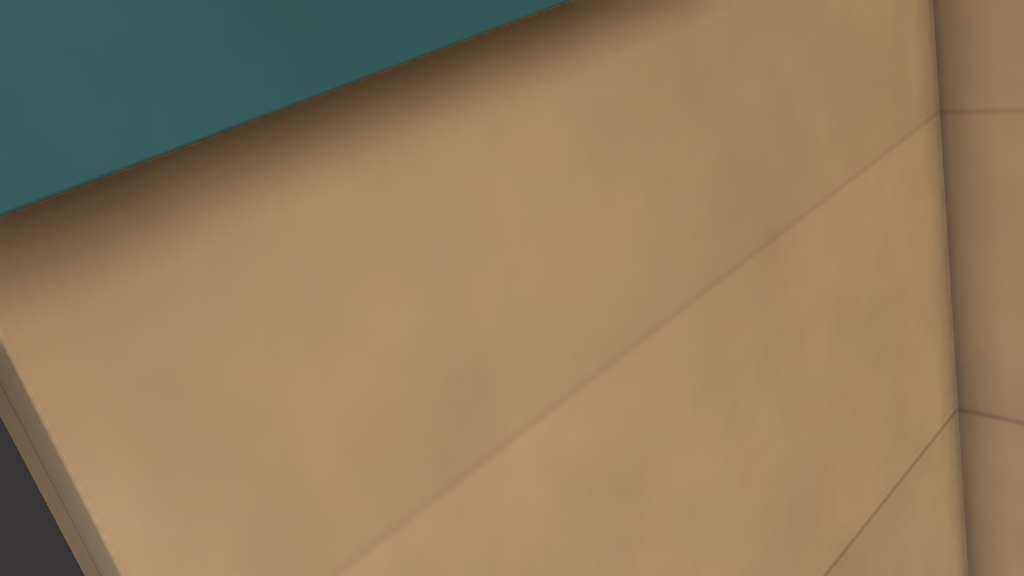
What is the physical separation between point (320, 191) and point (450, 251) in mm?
75

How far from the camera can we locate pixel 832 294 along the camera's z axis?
2.268 ft

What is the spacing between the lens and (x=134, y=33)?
0.280 metres

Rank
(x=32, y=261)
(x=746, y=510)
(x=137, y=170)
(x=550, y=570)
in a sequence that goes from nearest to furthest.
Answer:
1. (x=32, y=261)
2. (x=137, y=170)
3. (x=550, y=570)
4. (x=746, y=510)

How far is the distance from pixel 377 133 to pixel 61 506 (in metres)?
0.198

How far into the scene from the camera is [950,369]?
87.1cm

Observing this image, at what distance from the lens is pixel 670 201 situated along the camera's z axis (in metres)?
0.540

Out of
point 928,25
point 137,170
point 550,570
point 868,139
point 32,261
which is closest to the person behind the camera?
point 32,261

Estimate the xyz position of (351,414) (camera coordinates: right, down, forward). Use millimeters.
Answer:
(-70, 55, 401)

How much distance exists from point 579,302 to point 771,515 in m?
0.279

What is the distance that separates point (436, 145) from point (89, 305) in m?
0.164

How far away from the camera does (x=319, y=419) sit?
0.390m

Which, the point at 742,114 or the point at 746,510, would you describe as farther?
the point at 746,510

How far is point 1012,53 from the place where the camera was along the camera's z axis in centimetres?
72.4

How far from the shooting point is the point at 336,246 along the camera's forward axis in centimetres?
38.5

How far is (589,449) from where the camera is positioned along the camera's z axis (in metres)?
0.516

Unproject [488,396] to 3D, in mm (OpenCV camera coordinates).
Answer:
(-12, 54, 457)

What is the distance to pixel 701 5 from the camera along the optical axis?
0.537m

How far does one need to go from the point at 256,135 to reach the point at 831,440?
0.535 metres

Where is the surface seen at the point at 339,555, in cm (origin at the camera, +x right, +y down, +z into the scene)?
(-7.6, 11.8, 40.6)

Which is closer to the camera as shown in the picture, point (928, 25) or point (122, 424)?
point (122, 424)

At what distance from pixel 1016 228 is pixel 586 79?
49.8cm

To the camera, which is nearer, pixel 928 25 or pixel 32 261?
pixel 32 261
